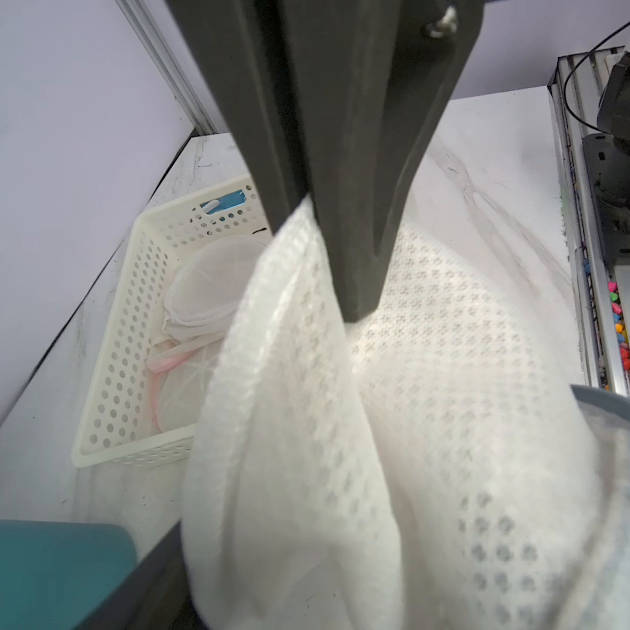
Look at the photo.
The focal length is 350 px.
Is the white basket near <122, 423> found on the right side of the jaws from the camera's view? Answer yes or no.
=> No.
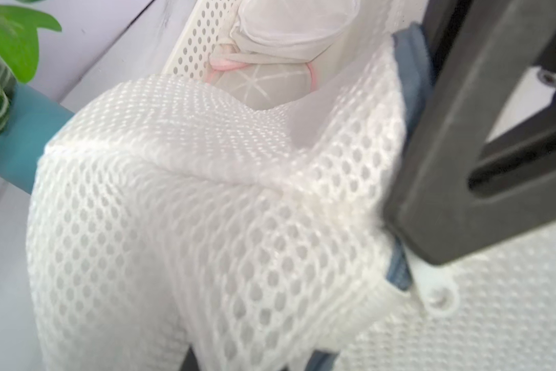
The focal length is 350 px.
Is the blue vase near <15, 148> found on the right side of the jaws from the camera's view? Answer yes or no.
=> No.
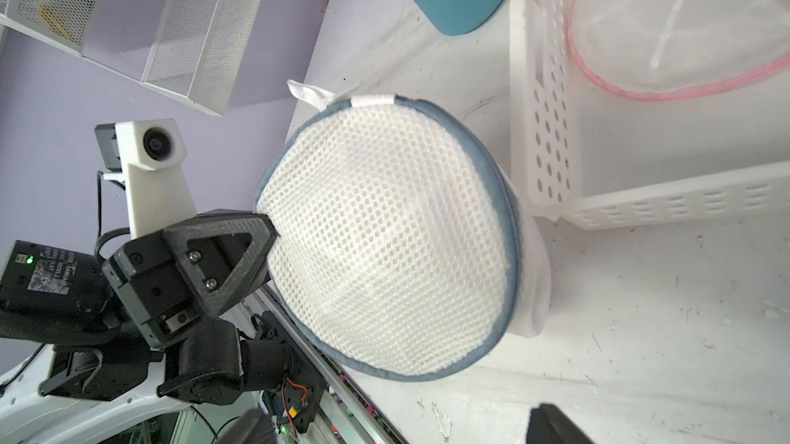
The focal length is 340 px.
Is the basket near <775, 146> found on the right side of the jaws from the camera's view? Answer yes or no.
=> Yes.
